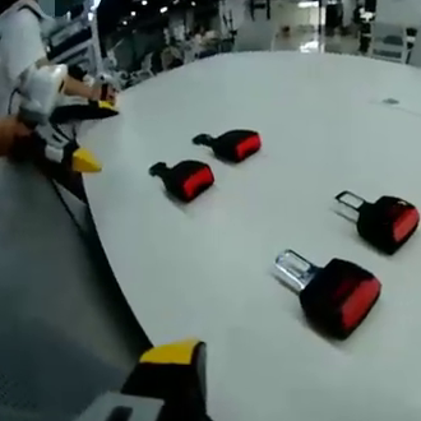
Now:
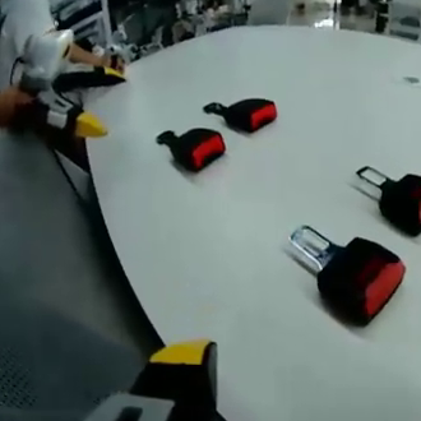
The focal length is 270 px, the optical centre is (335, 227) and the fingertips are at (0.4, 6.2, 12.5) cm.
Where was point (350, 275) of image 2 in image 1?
[327, 294]
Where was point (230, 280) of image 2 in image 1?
[221, 301]
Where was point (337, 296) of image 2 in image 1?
[317, 313]
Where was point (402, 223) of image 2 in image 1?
[378, 243]
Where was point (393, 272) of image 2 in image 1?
[369, 289]
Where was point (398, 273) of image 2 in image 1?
[374, 290]
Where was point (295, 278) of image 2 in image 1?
[280, 299]
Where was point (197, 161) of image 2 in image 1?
[188, 192]
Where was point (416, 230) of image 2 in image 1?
[392, 248]
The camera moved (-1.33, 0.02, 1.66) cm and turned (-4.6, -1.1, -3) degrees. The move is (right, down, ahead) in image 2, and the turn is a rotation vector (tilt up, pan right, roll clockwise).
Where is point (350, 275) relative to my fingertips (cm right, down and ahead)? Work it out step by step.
Same point in image 1: (327, 294)
Lens distortion: small
Corrected for the turn = (327, 294) rotated by (4.6, 1.1, 3) degrees = (329, 271)
Shift in x = 329 - 350 = -21 px
Pixels from centre = 329 - 335 = -6 px
Depth = (focal length * move right - pixels from centre * move ahead) / shift = (270 * (-1.33) - (-6) * 1.66) / (-21) = (-359.1 - (-9.96)) / (-21) = -349.14 / (-21) = 16.6 cm
Right of the camera = (x - centre x) * depth / focal length = (350 - 335) * 16.6 / 270 = 0.9 cm
Down from the camera = (y - centre y) * depth / focal length = (275 - 227) * 16.6 / 270 = 3.0 cm
Offset = (right, down, depth) - fingertips = (0.9, 3.0, 16.6) - (0.4, 6.2, 12.5) = (0.5, -3.2, 4.1) cm
Would closing now pinch that exact spot? no
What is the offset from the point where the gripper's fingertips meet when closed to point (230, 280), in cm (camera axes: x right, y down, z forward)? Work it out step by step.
Same point in image 1: (221, 301)
Lens distortion: too large to triangulate
Estimated depth ≈ 19.3 cm
Right of the camera ≈ -8.0 cm
Down from the camera ≈ 4.0 cm
Offset = (right, down, depth) - fingertips = (-8.0, 4.0, 19.3) - (0.4, 6.2, 12.5) = (-8.4, -2.2, 6.8) cm
Would closing now pinch that exact spot? no
